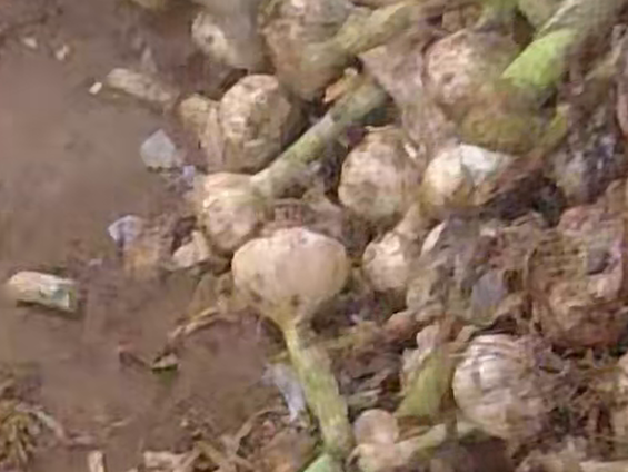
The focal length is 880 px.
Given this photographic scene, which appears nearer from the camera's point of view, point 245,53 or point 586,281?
point 586,281

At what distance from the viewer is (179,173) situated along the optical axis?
48.7 centimetres

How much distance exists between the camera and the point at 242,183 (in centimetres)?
44.1

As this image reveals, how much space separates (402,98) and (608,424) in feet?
0.613

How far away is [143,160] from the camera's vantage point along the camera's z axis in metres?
0.494

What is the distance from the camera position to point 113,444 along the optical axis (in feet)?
1.398

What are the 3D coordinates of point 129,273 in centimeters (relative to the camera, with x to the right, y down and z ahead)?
(-9.7, 2.0, 46.8)

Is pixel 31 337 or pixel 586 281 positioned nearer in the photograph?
pixel 586 281

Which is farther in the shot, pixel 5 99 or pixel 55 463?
pixel 5 99

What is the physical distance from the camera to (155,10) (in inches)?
21.03

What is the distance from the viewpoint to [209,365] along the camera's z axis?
44.0 cm

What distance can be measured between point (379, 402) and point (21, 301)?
0.191 metres

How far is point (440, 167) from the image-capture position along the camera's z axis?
0.380 metres

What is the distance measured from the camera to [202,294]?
0.453 metres

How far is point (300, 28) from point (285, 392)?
0.184 metres

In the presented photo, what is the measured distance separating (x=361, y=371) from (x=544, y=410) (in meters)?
0.120

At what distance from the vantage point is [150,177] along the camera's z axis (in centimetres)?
49.0

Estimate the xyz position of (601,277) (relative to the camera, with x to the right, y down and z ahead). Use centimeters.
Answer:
(10.3, 1.5, 30.7)

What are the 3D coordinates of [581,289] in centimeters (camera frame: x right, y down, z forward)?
(9.7, 1.9, 31.0)

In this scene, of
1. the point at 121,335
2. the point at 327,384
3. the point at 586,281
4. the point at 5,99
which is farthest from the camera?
the point at 5,99

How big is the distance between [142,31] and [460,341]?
29.8cm

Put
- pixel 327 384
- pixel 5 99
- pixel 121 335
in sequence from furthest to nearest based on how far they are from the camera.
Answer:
pixel 5 99 → pixel 121 335 → pixel 327 384

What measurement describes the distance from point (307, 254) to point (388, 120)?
0.085m
